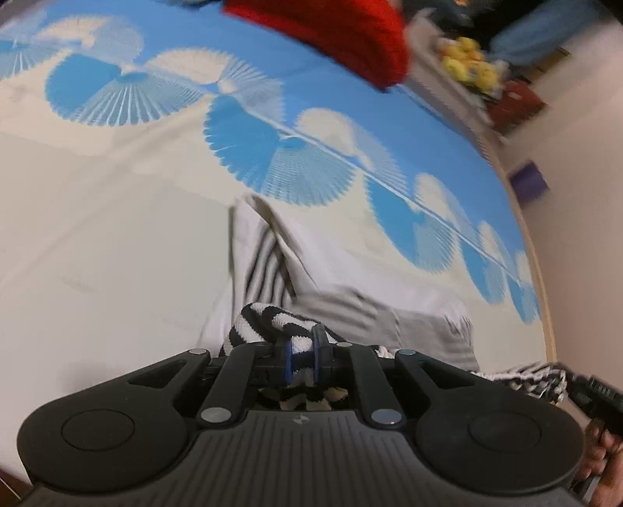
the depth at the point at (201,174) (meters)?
0.33

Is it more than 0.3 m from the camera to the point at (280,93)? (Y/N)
Y

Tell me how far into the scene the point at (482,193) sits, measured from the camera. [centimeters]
92

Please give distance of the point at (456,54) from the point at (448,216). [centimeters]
117

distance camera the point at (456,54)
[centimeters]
108

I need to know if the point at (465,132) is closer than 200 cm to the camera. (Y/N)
Y

